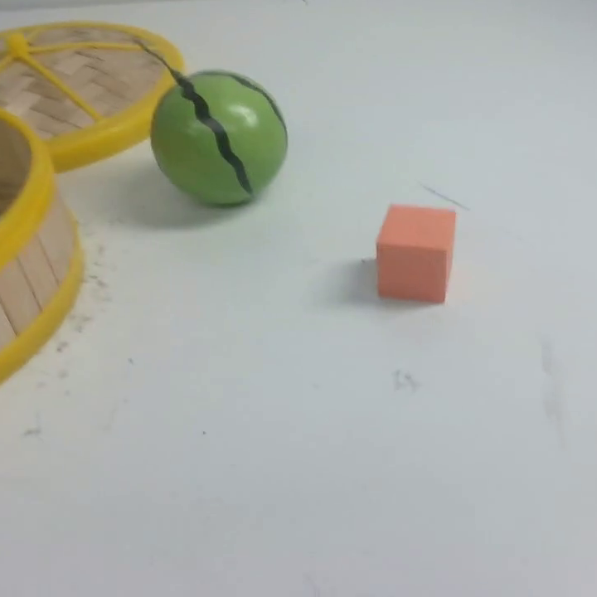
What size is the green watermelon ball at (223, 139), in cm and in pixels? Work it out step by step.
True size ≈ 7.2 cm
Edge pixels: (157, 106), (281, 168)
Apparent size = √((281 - 157)² + (168 - 106)²) = 139 px
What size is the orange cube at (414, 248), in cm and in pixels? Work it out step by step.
True size ≈ 4.5 cm
Edge pixels: (409, 299), (419, 207)
Apparent size = √((419 - 409)² + (299 - 207)²) = 93 px
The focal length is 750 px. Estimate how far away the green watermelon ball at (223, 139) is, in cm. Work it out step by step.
Depth = focal length × true size / apparent size = 750 × 7.2 / 139 = 38.8 cm
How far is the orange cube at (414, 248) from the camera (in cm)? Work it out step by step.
Depth = focal length × true size / apparent size = 750 × 4.5 / 93 = 36.3 cm
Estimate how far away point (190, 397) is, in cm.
33.2
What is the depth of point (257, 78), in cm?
56.9
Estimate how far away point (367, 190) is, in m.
0.446
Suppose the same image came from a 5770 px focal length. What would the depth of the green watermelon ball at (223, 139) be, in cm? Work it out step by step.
Depth = focal length × true size / apparent size = 5770 × 7.2 / 139 = 298.9 cm
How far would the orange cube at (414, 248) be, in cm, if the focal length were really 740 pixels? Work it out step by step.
Depth = focal length × true size / apparent size = 740 × 4.5 / 93 = 35.8 cm
